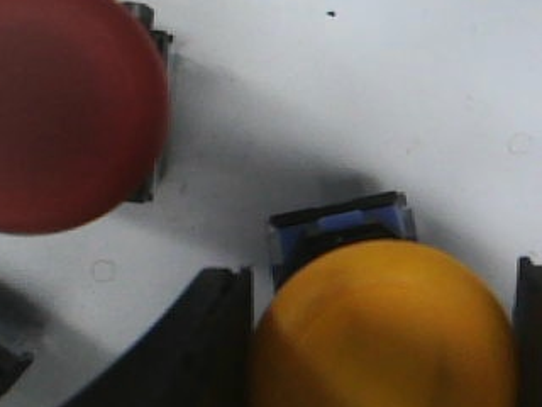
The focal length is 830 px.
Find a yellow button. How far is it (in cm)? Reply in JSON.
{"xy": [385, 345], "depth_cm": 11.4}
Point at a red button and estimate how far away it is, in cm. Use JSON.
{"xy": [27, 87], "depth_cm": 11.6}
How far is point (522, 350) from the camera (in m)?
0.121
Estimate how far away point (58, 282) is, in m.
0.190
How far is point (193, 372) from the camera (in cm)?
9.0
